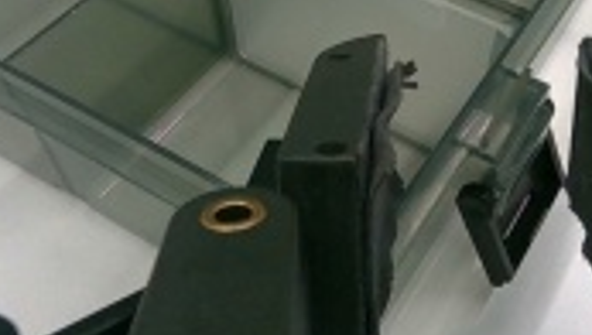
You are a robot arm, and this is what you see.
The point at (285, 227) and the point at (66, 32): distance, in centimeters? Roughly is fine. About 8 cm.
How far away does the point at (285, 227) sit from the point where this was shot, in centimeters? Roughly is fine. Somewhere near 7 cm.
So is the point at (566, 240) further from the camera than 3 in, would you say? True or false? True.
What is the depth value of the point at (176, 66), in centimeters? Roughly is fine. Around 16 cm.
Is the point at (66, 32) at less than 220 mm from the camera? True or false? True.
